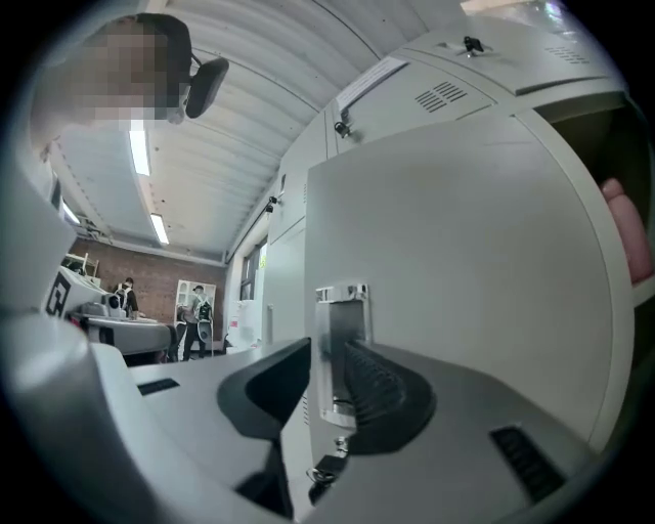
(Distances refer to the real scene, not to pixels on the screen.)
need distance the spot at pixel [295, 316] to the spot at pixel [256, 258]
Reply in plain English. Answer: roughly 316.5 centimetres
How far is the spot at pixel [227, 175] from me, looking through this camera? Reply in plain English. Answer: It's roughly 169.6 centimetres from the lens.
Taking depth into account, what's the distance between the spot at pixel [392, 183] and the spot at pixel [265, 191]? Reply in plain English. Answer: About 228.1 centimetres, straight-line.
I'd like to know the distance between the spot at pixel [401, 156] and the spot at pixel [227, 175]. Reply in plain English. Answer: It comes to 237.8 centimetres.
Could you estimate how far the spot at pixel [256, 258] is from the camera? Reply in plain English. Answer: Estimated at 307.4 centimetres.
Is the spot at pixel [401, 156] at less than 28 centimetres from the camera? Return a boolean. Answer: true
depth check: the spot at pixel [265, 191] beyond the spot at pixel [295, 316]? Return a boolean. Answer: true
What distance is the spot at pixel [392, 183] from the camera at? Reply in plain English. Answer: The camera is 11.7 centimetres from the spot at pixel [392, 183].
